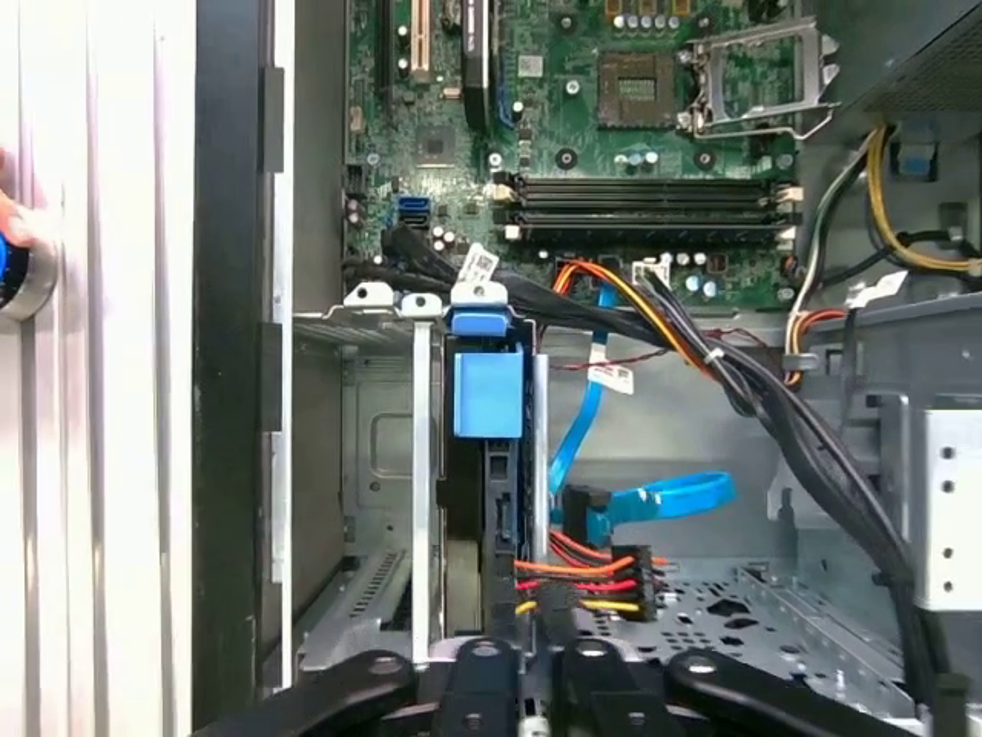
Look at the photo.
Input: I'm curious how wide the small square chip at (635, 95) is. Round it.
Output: 4 centimeters
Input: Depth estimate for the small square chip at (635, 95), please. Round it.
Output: 33 centimeters
